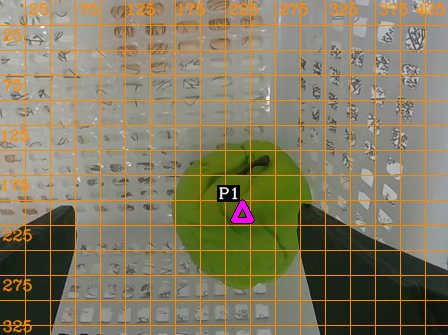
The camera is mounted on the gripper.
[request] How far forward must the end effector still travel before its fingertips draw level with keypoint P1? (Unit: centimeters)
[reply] 1.1 centimeters
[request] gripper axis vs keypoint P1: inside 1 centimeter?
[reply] no
